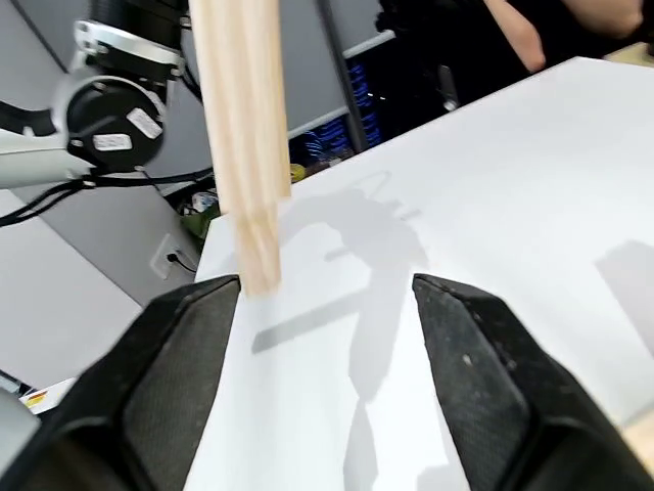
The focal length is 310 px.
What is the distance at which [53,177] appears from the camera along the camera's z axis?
27.0cm

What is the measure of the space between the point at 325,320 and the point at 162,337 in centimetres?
25.8

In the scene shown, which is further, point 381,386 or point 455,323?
point 381,386

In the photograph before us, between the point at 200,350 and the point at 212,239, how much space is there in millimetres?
443

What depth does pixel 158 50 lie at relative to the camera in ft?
0.81

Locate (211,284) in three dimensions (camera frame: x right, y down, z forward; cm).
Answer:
(-3.2, 0.6, 8.6)

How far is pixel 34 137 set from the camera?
0.25 meters

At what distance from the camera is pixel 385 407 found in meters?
0.23

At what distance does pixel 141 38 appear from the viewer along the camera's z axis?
239mm

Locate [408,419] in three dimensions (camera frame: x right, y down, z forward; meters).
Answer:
(0.057, 0.110, 0.219)

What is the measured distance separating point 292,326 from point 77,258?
2.930 ft

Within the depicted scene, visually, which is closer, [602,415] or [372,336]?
[602,415]

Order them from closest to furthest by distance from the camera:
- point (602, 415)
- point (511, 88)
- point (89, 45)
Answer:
point (602, 415)
point (89, 45)
point (511, 88)

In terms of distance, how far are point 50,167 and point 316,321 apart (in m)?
0.27

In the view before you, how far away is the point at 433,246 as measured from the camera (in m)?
0.33

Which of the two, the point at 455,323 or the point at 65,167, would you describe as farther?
the point at 65,167

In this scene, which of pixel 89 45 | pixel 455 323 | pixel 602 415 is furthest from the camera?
pixel 89 45

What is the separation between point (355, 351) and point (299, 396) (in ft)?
0.20

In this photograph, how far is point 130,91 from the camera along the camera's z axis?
0.25 metres

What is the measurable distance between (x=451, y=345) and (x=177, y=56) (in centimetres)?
30.5

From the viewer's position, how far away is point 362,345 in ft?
0.91

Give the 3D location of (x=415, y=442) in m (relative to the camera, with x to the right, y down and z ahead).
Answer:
(0.059, 0.119, 0.207)

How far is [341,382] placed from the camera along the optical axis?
10.25 inches
